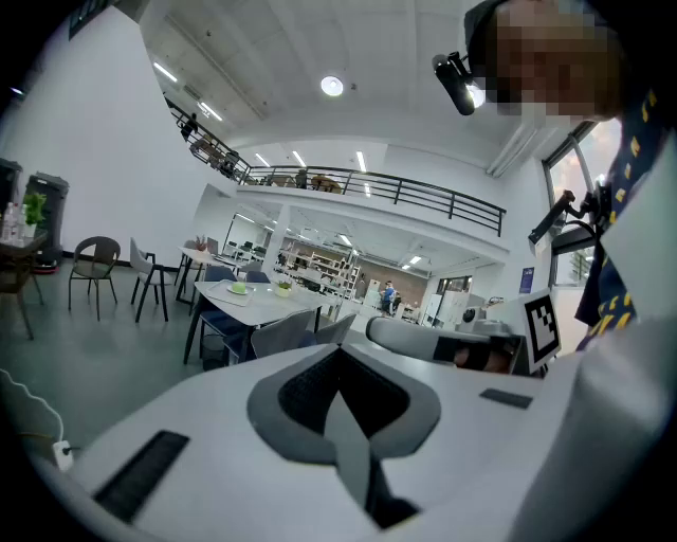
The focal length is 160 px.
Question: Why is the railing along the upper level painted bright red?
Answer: It isn't red; it's black.

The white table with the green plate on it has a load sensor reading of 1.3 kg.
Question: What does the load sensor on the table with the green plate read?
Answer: The load sensor on that table reads 1.3 kg.

Question: Along the viewing direction, how far away is the surface at column 413, row 296? Answer in metres.
Answer: 6.41 m

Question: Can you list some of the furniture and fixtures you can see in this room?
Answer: Tables, chairs, shelves, a balcony railing and ceiling lights

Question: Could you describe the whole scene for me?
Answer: This is a wide, fisheye view of a bright, high-ceilinged indoor space with tables and chairs on the floor and an upper level behind a railing. Shelves and people can be seen in the area below the upper level. Someone stands close by on the right near a window, and pale equipment with a dark gripper fills the foreground.

